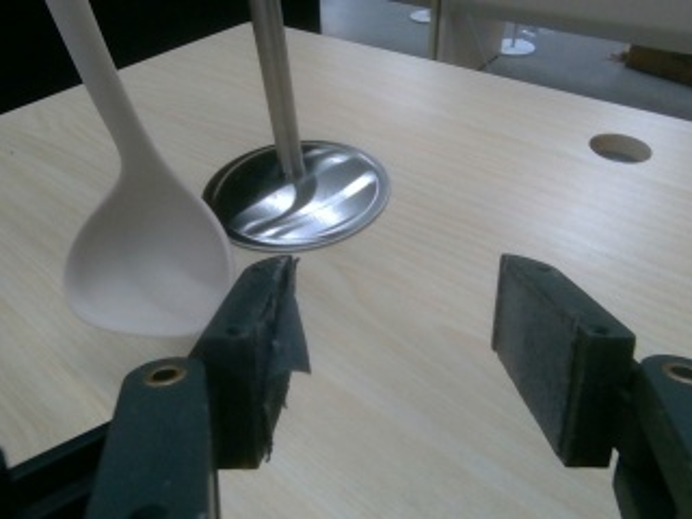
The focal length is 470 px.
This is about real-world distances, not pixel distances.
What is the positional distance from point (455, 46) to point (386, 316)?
6.090 feet

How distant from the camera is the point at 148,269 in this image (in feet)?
0.761

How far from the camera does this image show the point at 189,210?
0.224 metres

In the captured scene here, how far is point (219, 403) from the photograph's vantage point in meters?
0.073

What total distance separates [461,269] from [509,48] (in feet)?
7.688

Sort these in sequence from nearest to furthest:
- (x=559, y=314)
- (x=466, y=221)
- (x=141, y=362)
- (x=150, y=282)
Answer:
1. (x=559, y=314)
2. (x=150, y=282)
3. (x=141, y=362)
4. (x=466, y=221)

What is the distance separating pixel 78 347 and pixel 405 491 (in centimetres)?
20.2

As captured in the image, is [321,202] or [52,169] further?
[52,169]

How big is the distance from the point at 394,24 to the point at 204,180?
2.377m

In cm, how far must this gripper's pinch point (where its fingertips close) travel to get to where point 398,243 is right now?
21.4

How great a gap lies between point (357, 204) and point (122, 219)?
17.3 cm

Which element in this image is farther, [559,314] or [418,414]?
[418,414]

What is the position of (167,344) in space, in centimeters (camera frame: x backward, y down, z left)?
(-27.3, 4.9, 10.3)

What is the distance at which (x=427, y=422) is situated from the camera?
9.05 inches

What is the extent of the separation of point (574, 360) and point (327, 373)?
0.194 m

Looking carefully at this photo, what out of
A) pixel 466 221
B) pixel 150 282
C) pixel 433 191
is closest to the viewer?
pixel 150 282

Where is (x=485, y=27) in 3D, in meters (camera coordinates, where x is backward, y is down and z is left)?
(-2.039, -1.019, -0.611)

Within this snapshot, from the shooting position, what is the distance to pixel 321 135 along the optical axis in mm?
437

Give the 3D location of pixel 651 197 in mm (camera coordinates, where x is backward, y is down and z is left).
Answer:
(-345, -46, -229)

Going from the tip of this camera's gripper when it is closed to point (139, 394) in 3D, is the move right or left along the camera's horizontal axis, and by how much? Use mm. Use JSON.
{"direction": "left", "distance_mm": 38}

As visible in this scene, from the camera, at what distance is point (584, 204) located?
1.127 feet

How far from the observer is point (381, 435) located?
227 millimetres

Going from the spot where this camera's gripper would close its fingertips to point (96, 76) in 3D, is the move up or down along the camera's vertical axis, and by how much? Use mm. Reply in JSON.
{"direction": "up", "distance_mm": 75}

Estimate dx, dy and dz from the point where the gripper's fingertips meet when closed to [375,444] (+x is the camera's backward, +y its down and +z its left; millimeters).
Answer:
(-112, 82, -3)

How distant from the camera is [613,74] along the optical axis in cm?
198.4

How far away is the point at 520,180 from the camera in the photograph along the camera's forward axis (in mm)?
368

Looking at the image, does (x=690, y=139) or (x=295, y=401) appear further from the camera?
(x=690, y=139)
